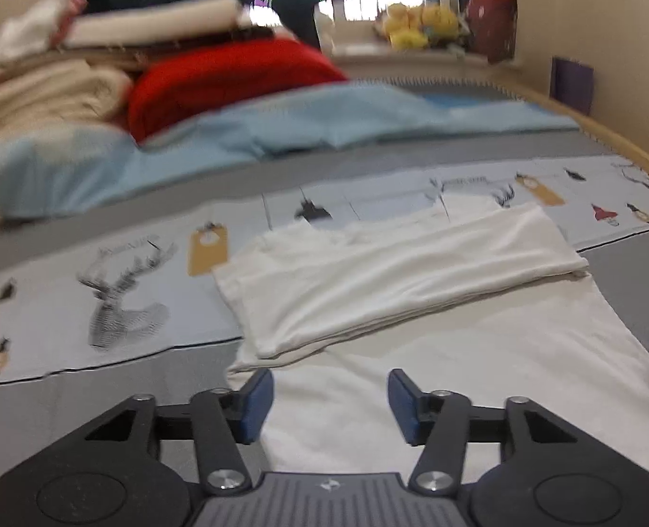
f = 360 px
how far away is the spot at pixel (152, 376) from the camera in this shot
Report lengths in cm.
Estimated at 34.5 cm.

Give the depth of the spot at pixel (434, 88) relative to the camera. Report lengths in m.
About 1.238 m.

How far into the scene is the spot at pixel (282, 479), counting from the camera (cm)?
Estimated at 5.8 cm.

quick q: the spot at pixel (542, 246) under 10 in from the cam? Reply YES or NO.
NO

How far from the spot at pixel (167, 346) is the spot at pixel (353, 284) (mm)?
roughly 231 mm

